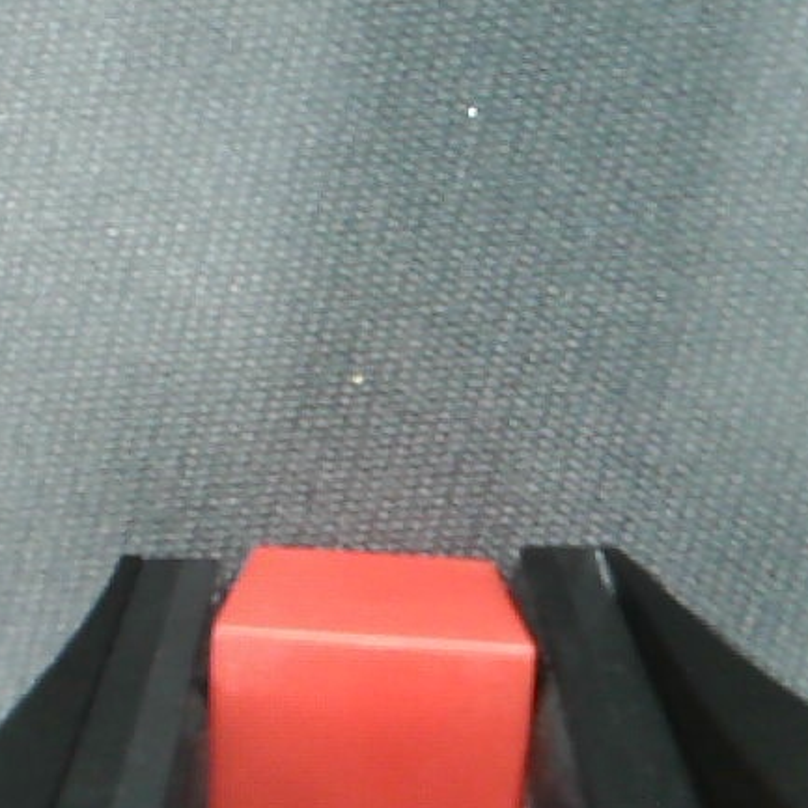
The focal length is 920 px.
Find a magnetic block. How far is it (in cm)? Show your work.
Location: (372, 674)
Endpoints: (211, 695), (532, 695)
Size in pixels = 532 - 211 = 321 px
Physical size ≈ 3.2 cm
Distance from the camera = focal length × physical size / size in pixels = 920 × 3.2 / 321 = 9.2 cm
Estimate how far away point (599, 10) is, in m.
0.12
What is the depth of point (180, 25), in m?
0.12
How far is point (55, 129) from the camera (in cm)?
12.7
